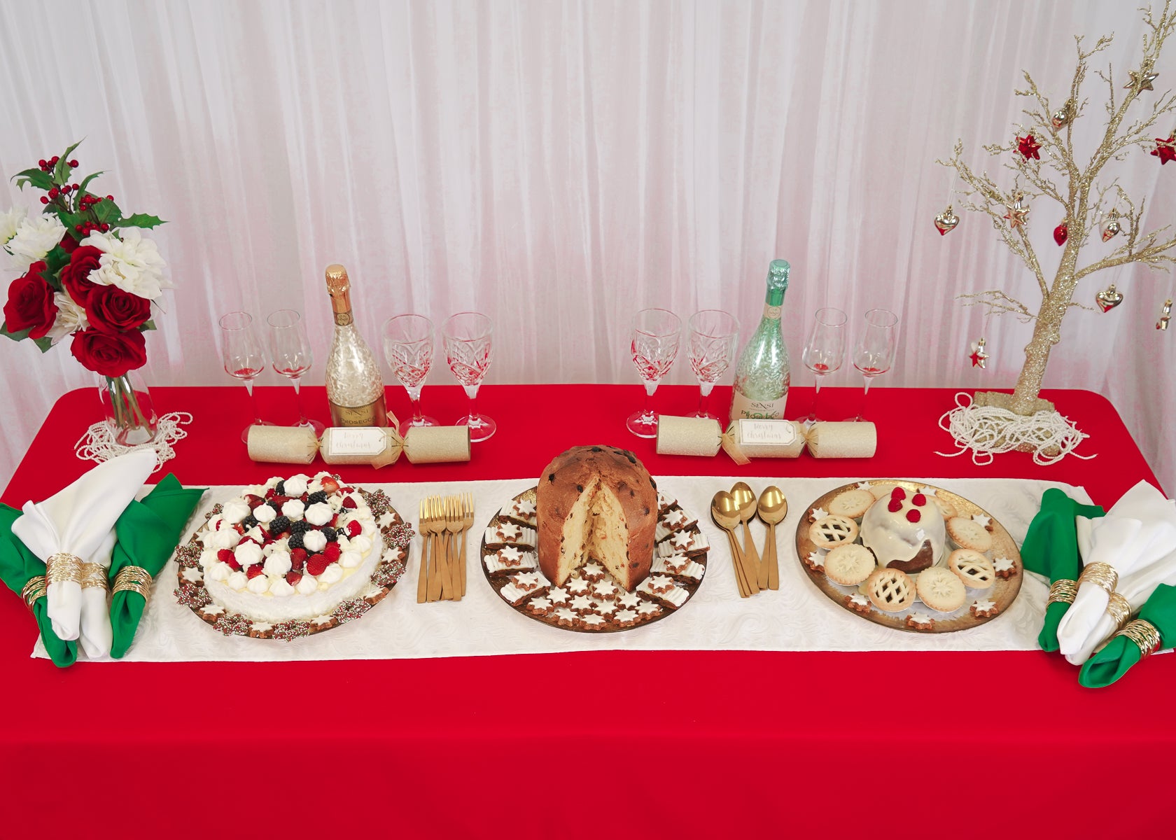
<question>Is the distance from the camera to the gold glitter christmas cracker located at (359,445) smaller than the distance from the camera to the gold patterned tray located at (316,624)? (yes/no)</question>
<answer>No.</answer>
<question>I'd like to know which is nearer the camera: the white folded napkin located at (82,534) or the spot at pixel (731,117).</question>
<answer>The white folded napkin located at (82,534).</answer>
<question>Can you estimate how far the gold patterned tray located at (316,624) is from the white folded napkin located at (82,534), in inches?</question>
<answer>Approx. 14.2 inches.</answer>
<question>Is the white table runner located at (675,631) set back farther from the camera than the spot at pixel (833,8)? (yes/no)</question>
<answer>No.</answer>
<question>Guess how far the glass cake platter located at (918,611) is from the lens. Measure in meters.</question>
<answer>Approx. 1.604 meters.</answer>
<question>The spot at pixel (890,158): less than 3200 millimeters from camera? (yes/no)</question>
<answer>Yes.</answer>
